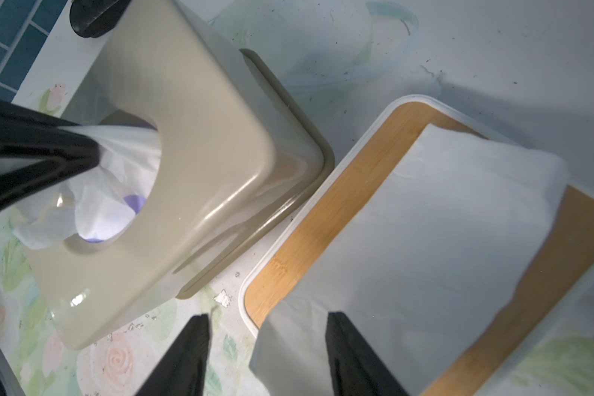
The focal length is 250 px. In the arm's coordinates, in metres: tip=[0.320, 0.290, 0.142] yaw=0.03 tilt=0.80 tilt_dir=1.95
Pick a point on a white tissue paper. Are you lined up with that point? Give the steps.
White tissue paper: at (420, 270)
Spot straight below the gripper: (268, 318)
Error right in the image ≈ 0.060 m
Error up in the image ≈ 0.018 m
Image right, in the arm's axes = (cos(yaw), sin(yaw)) = (cos(0.03), sin(0.03)) = (1.000, 0.030)
Image up, in the arm's axes = (-sin(yaw), cos(yaw)) = (-0.030, 1.000)
Move = error right * image right + error up * image up = 0.060 * (1.000, 0.030) + 0.018 * (-0.030, 1.000) = (0.059, 0.020) m
New position = tip + move = (0.320, 0.290) + (0.059, 0.020) = (0.379, 0.310) m
Distance to move = sqrt(0.059^2 + 0.020^2) = 0.062 m
Lined up (within 0.02 m)? 0.062 >= 0.02, so no
